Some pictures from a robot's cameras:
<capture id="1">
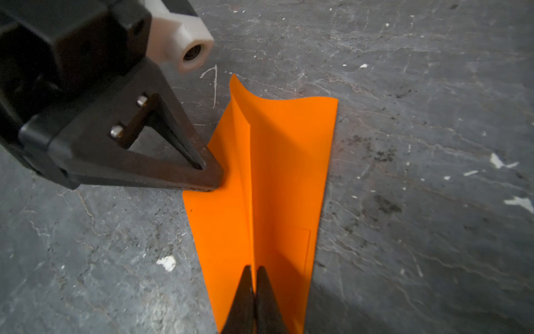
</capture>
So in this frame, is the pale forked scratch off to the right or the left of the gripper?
left
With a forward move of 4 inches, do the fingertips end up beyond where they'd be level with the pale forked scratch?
No
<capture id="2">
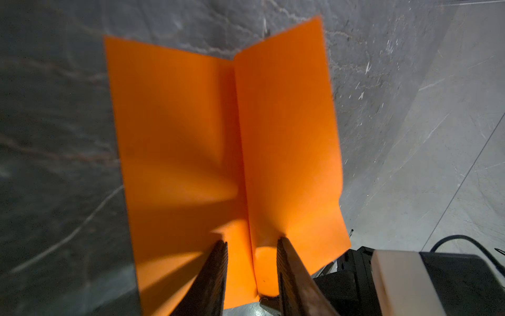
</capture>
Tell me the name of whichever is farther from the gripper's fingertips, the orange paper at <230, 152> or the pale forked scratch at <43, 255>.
pale forked scratch
